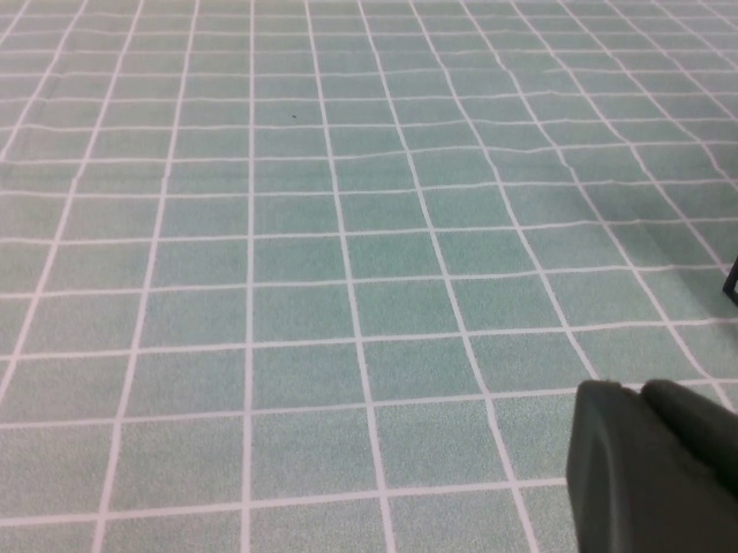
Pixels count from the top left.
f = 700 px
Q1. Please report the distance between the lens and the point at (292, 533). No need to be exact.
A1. It's roughly 23 cm from the lens.

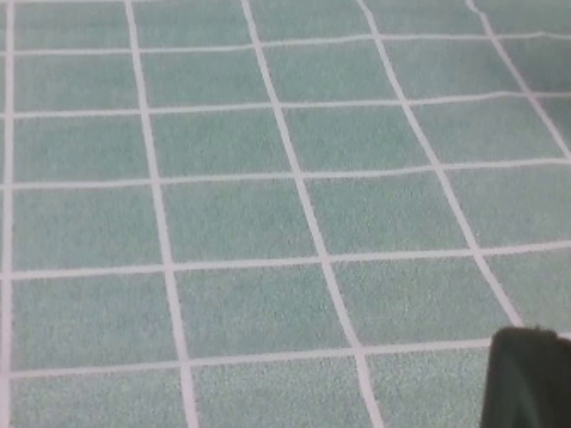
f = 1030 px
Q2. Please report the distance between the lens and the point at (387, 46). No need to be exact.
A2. It's roughly 41 cm from the lens.

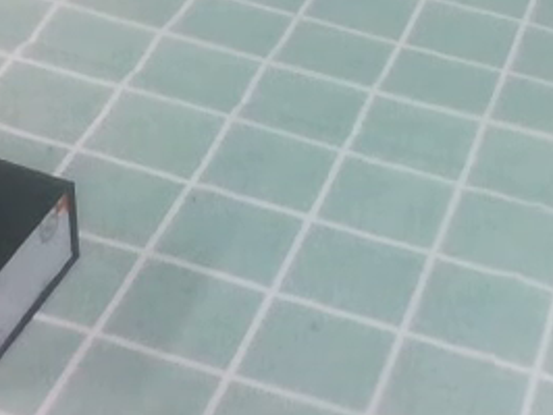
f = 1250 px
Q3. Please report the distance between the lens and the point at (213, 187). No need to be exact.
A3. It's roughly 47 cm from the lens.

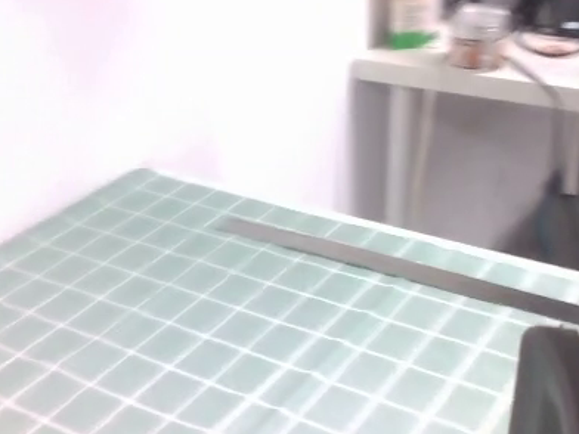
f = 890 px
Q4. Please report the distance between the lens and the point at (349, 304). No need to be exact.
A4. It's roughly 77 cm from the lens.

